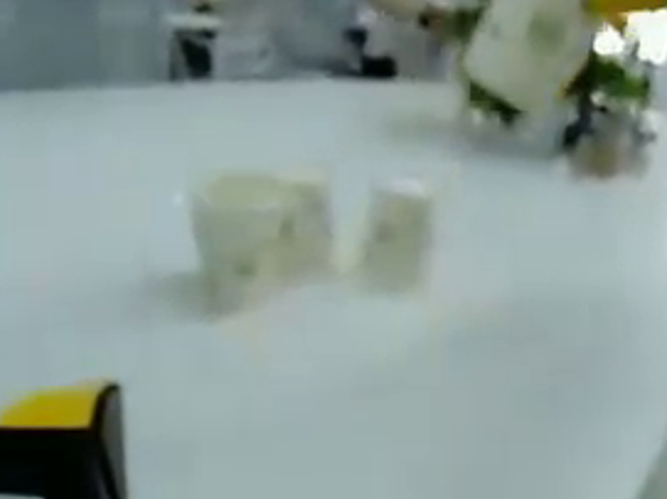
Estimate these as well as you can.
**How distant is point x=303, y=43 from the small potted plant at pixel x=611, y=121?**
218.3 cm.

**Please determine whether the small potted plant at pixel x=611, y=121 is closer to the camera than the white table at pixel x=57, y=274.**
No.

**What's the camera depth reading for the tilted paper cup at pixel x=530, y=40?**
22.8 cm.

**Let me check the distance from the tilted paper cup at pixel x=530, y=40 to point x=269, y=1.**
269.0 cm.

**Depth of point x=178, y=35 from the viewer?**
265.6 cm.

